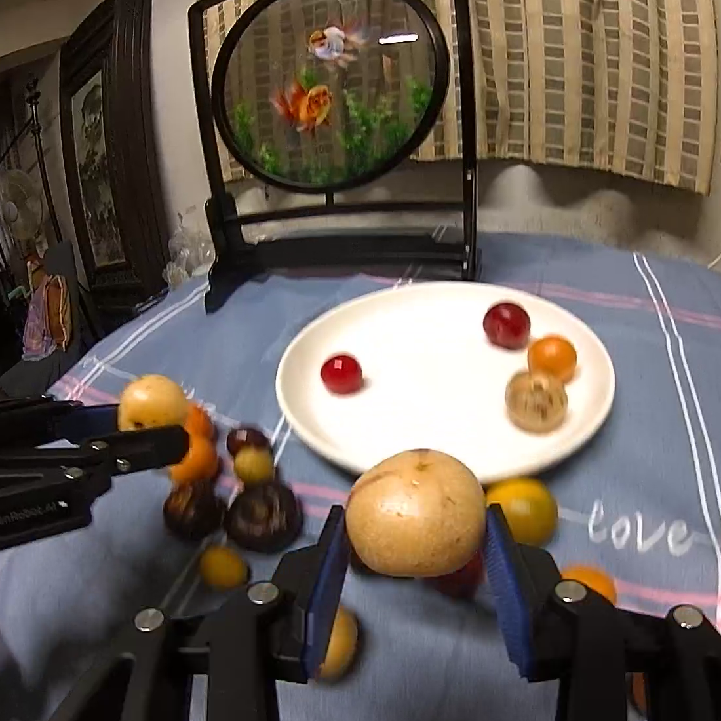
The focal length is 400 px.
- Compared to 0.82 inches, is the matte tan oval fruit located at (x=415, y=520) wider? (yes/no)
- Yes.
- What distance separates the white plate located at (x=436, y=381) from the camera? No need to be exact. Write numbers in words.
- Thirteen inches.
